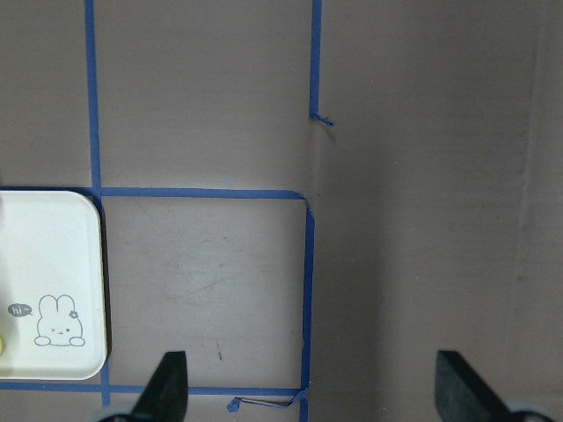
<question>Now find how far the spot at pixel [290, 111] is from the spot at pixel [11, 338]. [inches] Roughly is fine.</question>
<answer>It comes to 17 in.</answer>
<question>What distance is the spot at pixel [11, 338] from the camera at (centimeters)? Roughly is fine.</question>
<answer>Estimated at 48 cm.</answer>
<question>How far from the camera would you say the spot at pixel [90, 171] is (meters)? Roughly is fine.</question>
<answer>The depth is 0.45 m.</answer>
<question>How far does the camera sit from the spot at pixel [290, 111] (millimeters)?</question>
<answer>Looks like 445 mm.</answer>
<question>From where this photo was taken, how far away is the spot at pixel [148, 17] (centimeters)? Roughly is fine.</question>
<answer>About 43 cm.</answer>
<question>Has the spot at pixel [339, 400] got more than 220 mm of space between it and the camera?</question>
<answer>Yes</answer>
